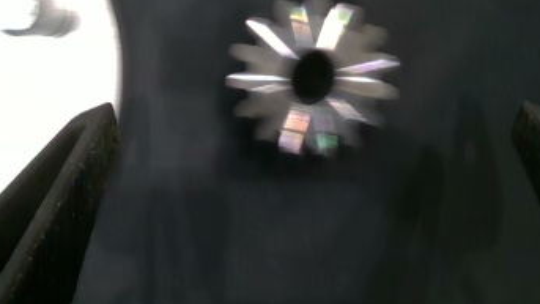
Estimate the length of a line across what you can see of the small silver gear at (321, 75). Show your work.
Actual size ≈ 3.7 cm
Opposite edges: (248, 69), (385, 82)
Apparent size = √((385 − 248)² + (82 − 69)²) = 138 px
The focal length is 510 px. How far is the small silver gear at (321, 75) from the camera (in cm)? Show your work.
Depth = focal length × actual size / apparent size = 510 × 3.7 / 138 = 13.7 cm
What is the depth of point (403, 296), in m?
0.17
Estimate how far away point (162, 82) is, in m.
0.16
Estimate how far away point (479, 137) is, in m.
0.16
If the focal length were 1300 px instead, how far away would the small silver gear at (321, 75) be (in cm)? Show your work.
Depth = focal length × actual size / apparent size = 1300 × 3.7 / 138 = 34.9 cm
